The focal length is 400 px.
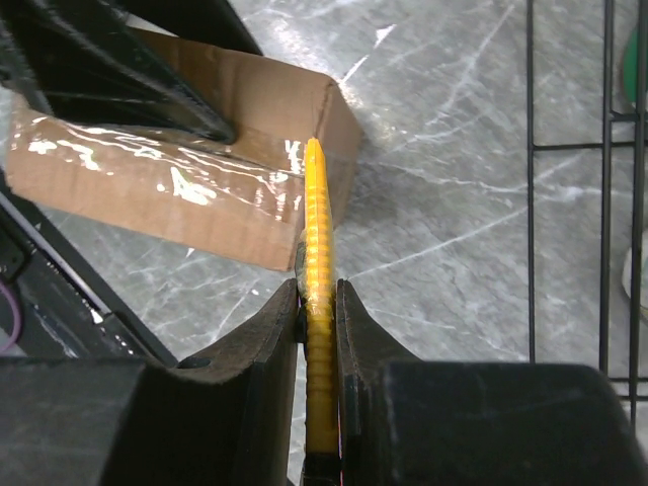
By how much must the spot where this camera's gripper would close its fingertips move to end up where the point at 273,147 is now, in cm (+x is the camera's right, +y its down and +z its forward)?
(-2.3, -6.5, 4.9)

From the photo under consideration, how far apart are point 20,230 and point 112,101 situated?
435 millimetres

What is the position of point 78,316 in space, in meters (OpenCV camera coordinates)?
(-0.314, 0.094, 0.490)

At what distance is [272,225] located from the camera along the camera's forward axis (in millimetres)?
202

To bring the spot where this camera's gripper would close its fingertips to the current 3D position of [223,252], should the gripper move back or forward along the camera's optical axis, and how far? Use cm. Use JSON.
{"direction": "forward", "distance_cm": 6.0}

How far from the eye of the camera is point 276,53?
405 millimetres

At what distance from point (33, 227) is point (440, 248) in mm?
491

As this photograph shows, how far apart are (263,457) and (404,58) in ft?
1.27

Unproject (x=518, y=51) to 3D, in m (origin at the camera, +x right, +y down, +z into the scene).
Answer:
(0.172, -0.174, 0.362)

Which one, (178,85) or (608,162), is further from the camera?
(608,162)

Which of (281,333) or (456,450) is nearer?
(456,450)

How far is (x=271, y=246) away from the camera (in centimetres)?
20.4

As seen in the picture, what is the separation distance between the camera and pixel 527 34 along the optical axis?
0.36 m

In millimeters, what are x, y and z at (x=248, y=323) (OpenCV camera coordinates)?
(-21, 21, 101)

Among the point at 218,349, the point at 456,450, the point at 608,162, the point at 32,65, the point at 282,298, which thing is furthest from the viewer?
the point at 608,162

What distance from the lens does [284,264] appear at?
0.676 ft

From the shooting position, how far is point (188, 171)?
204 millimetres

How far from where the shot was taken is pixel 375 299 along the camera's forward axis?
1.364 feet

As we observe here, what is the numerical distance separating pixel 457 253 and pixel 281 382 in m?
0.33

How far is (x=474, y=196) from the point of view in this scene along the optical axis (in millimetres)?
385

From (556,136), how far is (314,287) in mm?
339

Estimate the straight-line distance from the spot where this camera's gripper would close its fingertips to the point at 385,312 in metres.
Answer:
0.28

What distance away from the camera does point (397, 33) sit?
1.250 ft

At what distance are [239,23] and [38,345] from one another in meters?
0.51

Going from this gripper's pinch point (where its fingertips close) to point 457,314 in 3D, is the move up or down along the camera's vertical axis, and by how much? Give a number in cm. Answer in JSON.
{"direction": "down", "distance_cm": 5.6}

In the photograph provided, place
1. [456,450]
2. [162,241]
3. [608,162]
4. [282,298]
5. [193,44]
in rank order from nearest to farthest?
[456,450]
[282,298]
[193,44]
[608,162]
[162,241]

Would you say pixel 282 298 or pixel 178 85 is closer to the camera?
pixel 282 298
